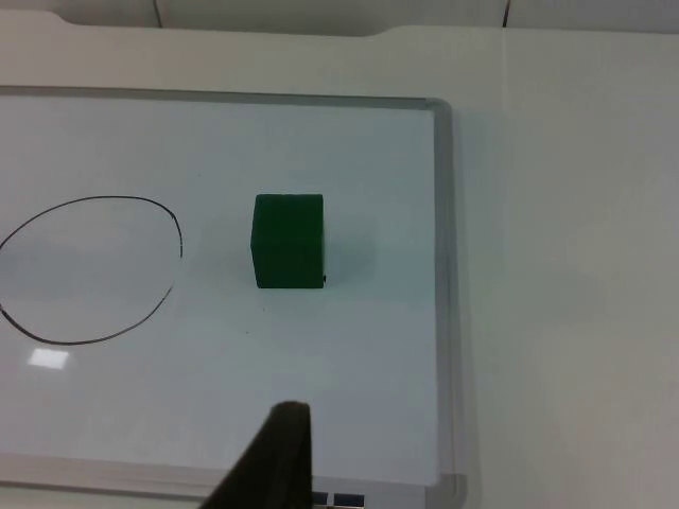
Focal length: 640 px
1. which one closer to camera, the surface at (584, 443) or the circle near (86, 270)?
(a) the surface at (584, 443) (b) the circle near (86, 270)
a
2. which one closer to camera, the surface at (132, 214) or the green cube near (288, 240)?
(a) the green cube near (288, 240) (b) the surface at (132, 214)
a
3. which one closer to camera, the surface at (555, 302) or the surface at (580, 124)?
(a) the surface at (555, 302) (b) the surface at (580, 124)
a
